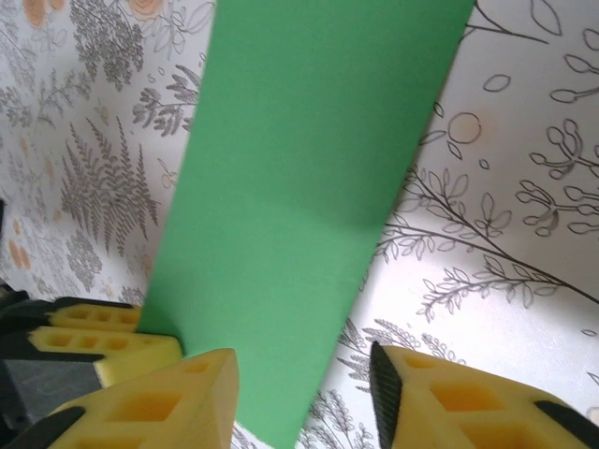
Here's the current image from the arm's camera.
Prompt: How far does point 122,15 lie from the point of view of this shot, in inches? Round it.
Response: 8 in.

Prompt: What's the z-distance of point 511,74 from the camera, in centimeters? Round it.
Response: 9 cm.

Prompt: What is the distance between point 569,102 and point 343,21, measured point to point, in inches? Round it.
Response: 3 in.

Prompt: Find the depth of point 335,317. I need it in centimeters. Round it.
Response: 14 cm.

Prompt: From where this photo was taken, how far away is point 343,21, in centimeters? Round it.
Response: 12 cm.

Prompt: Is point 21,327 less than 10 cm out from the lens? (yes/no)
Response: No.

